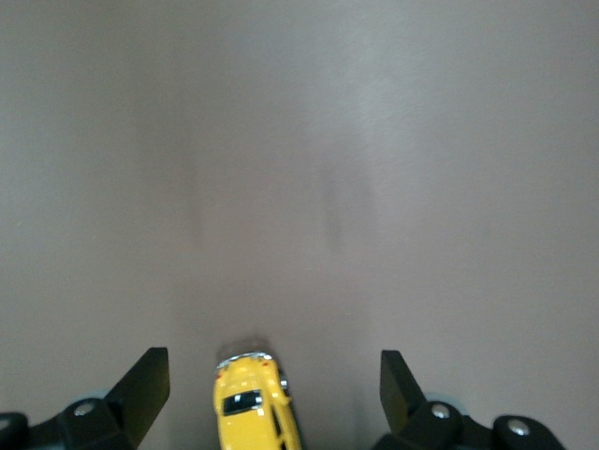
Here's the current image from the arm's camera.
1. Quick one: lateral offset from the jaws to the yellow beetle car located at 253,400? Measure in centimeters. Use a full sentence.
The off-center distance of the yellow beetle car located at 253,400 from the gripper centerline is 1.8 cm left.
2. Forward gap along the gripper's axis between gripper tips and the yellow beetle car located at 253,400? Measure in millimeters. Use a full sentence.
Looking down the gripper's axis, the fingertips are behind the yellow beetle car located at 253,400 by 46 mm.
